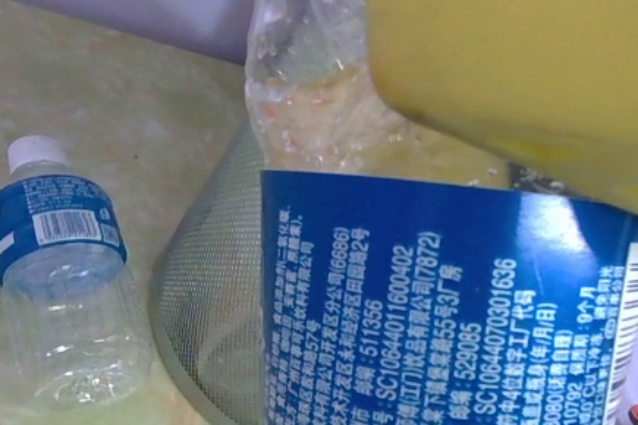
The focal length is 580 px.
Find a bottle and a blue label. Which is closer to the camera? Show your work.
Bottle: at (79, 339), depth ≈ 29.9 cm
Blue label: at (452, 326), depth ≈ 5.9 cm
Compare the depths: 5.9 < 29.9
Answer: blue label
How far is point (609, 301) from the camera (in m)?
0.062
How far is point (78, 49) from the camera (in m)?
0.465
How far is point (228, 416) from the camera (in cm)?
35.2
